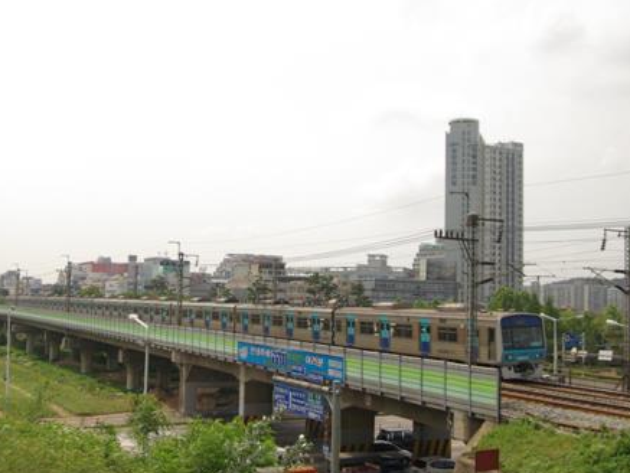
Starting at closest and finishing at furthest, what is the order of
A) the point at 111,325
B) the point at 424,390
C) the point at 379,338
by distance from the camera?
the point at 424,390, the point at 379,338, the point at 111,325

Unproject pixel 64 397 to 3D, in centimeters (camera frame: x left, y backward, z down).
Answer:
(1765, -4446, 1134)

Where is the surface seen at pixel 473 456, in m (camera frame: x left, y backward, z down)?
(-3.74, -15.57, 5.23)

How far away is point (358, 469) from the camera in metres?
24.2

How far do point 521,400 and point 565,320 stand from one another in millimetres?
47221

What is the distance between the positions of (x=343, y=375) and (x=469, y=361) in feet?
14.9

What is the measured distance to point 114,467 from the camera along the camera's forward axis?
1181 centimetres

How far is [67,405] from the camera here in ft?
134

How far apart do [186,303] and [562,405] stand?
37.5 meters

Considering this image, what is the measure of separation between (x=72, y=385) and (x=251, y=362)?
29081 millimetres

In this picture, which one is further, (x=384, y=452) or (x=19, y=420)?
(x=384, y=452)

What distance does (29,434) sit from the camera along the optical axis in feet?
44.6

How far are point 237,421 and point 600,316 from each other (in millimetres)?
71228

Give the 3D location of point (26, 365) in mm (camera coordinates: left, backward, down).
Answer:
(29963, -65521, 13444)

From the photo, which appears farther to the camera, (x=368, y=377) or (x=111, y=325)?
(x=111, y=325)

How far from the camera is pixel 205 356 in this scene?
37564 mm

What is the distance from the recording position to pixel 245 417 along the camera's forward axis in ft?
112

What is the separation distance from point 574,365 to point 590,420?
42501 millimetres

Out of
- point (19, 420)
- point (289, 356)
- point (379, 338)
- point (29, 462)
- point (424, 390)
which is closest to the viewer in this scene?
point (29, 462)

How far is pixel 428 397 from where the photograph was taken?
20.2 metres

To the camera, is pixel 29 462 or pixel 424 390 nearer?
pixel 29 462

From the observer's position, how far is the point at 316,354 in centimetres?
2430

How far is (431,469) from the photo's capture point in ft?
77.2
